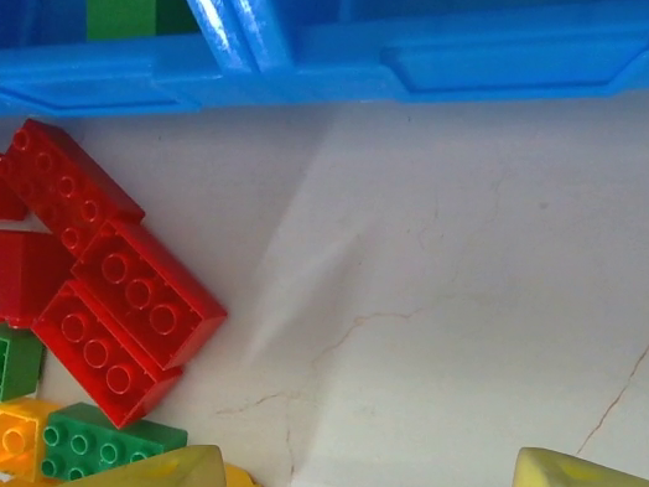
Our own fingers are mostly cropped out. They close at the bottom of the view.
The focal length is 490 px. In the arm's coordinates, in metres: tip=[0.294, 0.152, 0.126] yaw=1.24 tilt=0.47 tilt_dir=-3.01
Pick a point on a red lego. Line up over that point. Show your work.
Red lego: at (108, 363)
Spot straight below the gripper: (428, 363)
Gap right in the image ≈ -0.139 m
Gap up in the image ≈ -0.003 m
Image right, in the arm's axes = (cos(yaw), sin(yaw)) = (cos(1.24), sin(1.24)) = (0.325, 0.946)
Image up, in the arm's axes = (-sin(yaw), cos(yaw)) = (-0.946, 0.325)
Move = gap right × image right + gap up × image up = -0.139 × (0.325, 0.946) + (-0.003) × (-0.946, 0.325) = (-0.042, -0.132) m
New position = tip + move = (0.294, 0.152) + (-0.042, -0.132) = (0.252, 0.020) m
Distance to move = √((-0.042)² + (-0.132)²) = 0.139 m
Lined up before moving (within 0.02 m)? 0.139 ≥ 0.02, so no
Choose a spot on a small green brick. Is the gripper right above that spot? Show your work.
Small green brick: at (113, 17)
Spot straight below the gripper: (428, 363)
Gap right in the image ≈ -0.119 m
Gap up in the image ≈ 0.136 m
Image right, in the arm's axes = (cos(yaw), sin(yaw)) = (cos(1.24), sin(1.24)) = (0.325, 0.946)
Image up, in the arm's axes = (-sin(yaw), cos(yaw)) = (-0.946, 0.325)
Move = gap right × image right + gap up × image up = -0.119 × (0.325, 0.946) + 0.136 × (-0.946, 0.325) = (-0.167, -0.068) m
New position = tip + move = (0.294, 0.152) + (-0.167, -0.068) = (0.127, 0.084) m
Distance to move = √((-0.167)² + (-0.068)²) = 0.180 m
Lined up (within 0.02 m)? 0.180 ≥ 0.02, so no
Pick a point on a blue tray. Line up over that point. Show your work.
Blue tray: at (264, 51)
Spot straight below the gripper: (428, 363)
Gap right in the image ≈ -0.043 m
Gap up in the image ≈ 0.105 m
Image right, in the arm's axes = (cos(yaw), sin(yaw)) = (cos(1.24), sin(1.24)) = (0.325, 0.946)
Image up, in the arm's axes = (-sin(yaw), cos(yaw)) = (-0.946, 0.325)
Move = gap right × image right + gap up × image up = -0.043 × (0.325, 0.946) + 0.105 × (-0.946, 0.325) = (-0.113, -0.007) m
New position = tip + move = (0.294, 0.152) + (-0.113, -0.007) = (0.181, 0.145) m
Distance to move = √((-0.113)² + (-0.007)²) = 0.113 m
Lined up before moving (within 0.02 m)? 0.113 ≥ 0.02, so no
